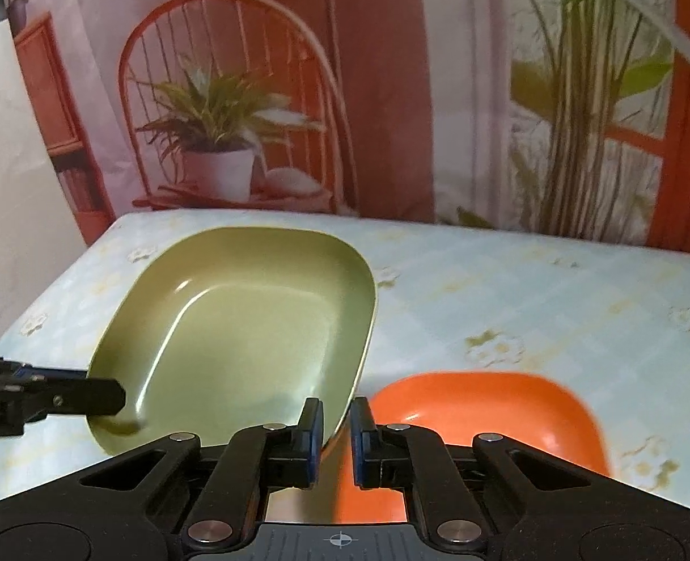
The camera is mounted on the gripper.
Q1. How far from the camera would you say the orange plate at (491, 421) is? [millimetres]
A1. 250 mm.

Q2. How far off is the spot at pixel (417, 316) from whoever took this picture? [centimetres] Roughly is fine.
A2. 36 cm.

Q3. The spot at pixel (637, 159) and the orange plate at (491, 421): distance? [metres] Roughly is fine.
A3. 0.37 m.

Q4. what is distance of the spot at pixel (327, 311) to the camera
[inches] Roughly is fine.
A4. 8 in.

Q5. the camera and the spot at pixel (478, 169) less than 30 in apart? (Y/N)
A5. Y.

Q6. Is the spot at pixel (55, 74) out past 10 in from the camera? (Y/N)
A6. Y.

